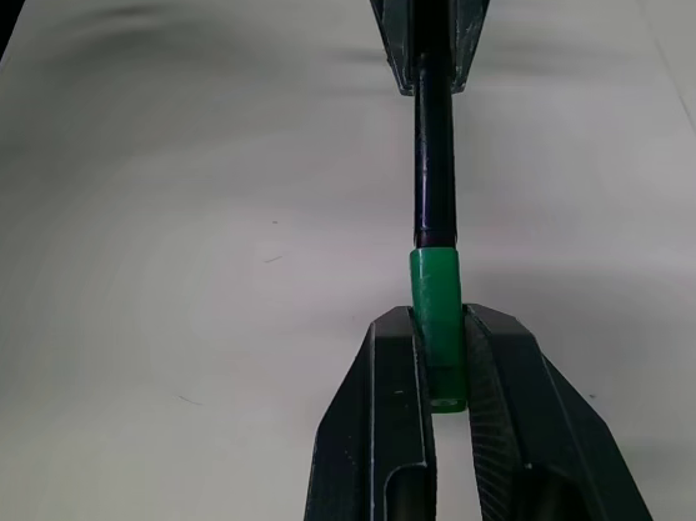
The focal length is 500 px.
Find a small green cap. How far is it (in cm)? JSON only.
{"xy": [435, 315], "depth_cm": 9.4}
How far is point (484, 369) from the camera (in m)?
0.078
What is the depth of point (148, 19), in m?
0.287
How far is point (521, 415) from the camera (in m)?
0.064
